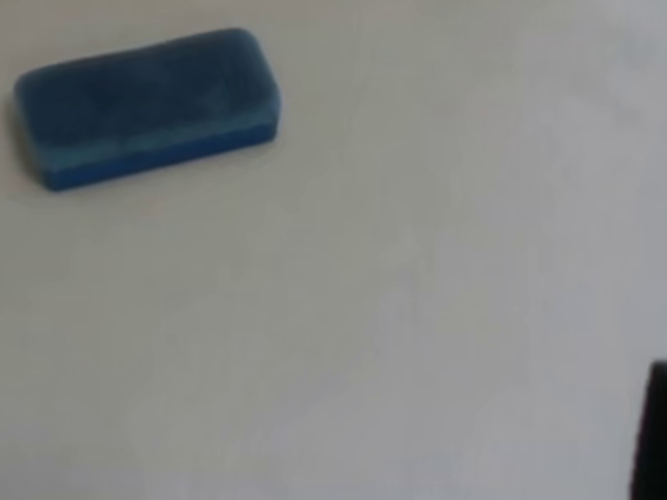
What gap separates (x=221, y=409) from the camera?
15.88 inches

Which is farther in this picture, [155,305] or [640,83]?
[640,83]

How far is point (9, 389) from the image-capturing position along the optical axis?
39.8cm

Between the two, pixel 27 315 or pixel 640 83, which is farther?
pixel 640 83

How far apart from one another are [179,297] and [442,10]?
220 millimetres

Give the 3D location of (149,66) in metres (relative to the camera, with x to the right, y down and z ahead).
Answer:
(-0.084, -0.084, 0.465)

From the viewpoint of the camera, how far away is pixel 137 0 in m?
0.521

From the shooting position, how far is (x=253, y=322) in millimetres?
426

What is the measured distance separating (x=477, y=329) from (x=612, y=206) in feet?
0.317

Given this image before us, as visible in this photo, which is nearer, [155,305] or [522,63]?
[155,305]

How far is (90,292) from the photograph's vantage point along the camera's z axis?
0.425 m

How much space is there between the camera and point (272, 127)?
0.471 metres

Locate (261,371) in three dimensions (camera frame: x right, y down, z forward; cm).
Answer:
(-2.9, 4.9, 41.5)

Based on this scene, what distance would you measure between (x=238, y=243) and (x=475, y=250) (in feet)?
0.343

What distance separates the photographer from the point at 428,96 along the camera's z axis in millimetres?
507

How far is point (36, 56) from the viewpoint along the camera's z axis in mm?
493

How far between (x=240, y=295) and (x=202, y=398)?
4.9 centimetres

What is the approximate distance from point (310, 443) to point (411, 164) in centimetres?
14.8

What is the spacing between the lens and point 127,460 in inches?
15.26

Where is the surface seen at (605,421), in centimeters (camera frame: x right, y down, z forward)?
(10.7, 6.8, 42.0)

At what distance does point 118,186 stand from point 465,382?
17.3 centimetres
